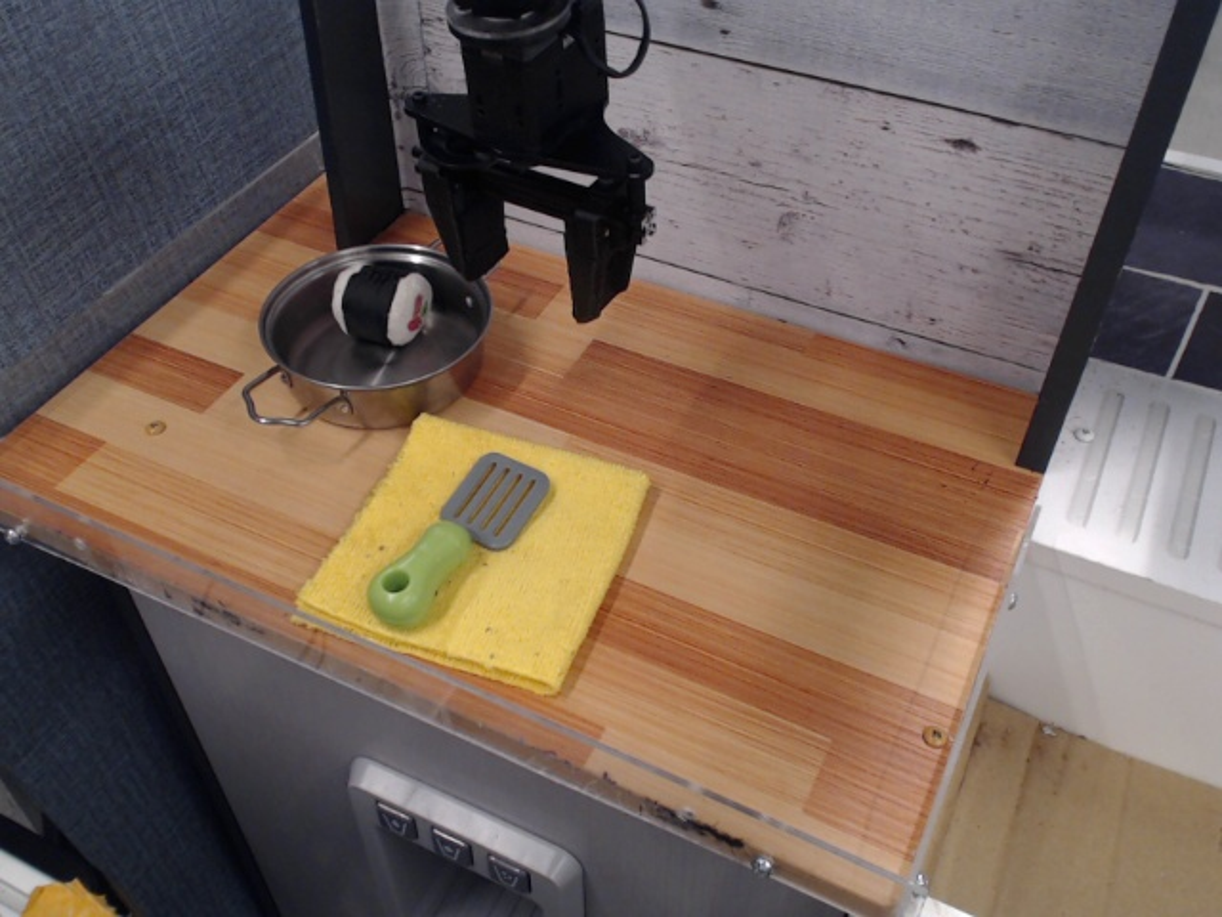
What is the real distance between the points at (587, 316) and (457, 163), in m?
0.073
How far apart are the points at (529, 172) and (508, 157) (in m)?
0.024
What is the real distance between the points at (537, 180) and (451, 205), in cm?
3.5
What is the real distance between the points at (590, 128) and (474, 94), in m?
0.042
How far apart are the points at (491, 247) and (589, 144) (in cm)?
7.9
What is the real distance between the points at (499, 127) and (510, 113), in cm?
0.9
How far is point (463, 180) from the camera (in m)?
0.429
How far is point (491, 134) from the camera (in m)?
0.398
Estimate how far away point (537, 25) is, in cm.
36.3
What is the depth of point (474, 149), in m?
0.433
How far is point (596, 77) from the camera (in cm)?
40.8
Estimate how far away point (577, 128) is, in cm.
40.6
